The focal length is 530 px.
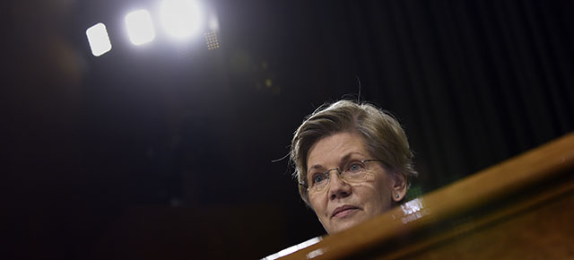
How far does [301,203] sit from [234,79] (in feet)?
2.65

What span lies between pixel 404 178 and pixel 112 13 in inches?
89.7

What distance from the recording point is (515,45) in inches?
91.1

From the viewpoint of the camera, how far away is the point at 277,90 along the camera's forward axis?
111 inches

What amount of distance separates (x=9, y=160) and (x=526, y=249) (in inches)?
111

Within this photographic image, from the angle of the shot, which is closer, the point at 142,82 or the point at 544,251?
the point at 544,251

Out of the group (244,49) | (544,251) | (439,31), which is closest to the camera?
(544,251)

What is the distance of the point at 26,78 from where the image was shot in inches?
111

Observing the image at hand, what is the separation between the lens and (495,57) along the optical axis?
2.32 meters

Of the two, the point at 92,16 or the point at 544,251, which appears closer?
the point at 544,251

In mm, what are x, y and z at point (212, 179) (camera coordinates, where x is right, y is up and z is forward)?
(-418, -278, 2971)

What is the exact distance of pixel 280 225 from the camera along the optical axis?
8.94 feet

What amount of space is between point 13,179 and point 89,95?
62 centimetres

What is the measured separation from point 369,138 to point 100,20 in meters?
2.24

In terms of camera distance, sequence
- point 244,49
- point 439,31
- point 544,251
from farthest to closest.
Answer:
1. point 244,49
2. point 439,31
3. point 544,251

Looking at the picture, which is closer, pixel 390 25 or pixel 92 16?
pixel 390 25

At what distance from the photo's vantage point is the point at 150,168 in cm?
301

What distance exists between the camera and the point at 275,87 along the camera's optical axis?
2822 millimetres

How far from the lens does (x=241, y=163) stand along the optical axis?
9.70 feet

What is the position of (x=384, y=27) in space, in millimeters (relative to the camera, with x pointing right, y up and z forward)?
(467, 493, 2557)

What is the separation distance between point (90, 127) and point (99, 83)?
0.89 ft

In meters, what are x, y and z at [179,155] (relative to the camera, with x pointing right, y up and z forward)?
(-0.60, -0.14, 2.98)

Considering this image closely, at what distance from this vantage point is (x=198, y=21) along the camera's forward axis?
2965 millimetres
